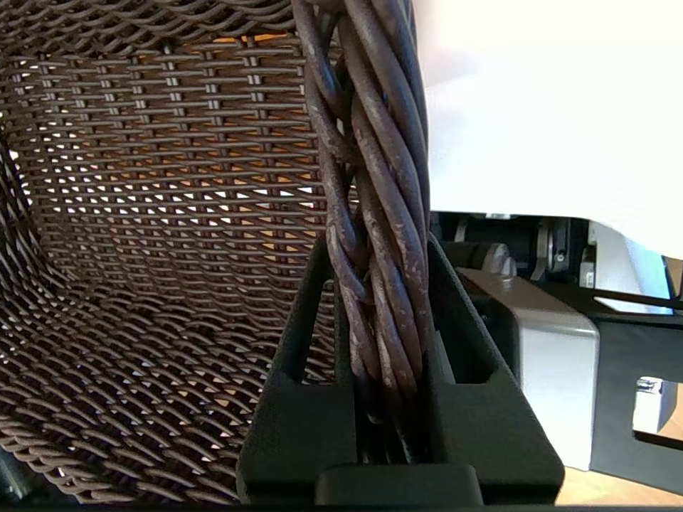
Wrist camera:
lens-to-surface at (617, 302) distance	12.8 inches
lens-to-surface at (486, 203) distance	13.8 inches
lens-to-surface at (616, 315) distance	12.5 inches
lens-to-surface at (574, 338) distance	12.9 inches
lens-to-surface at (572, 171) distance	12.4 inches
